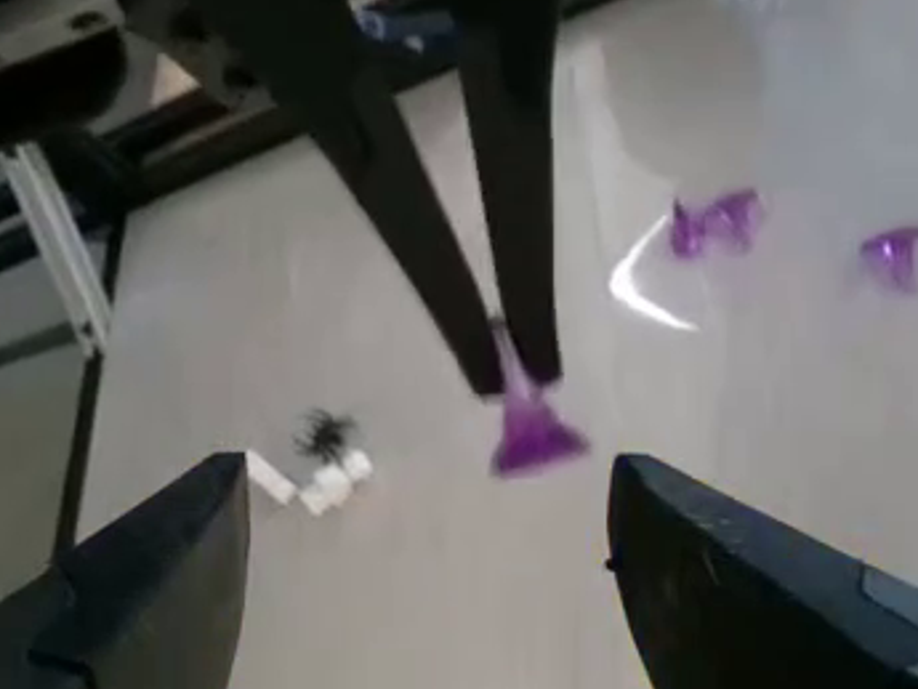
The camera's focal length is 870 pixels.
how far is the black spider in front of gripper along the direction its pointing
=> 28.5 cm
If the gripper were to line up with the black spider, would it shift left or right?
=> left
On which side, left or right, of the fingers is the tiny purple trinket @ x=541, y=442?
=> right
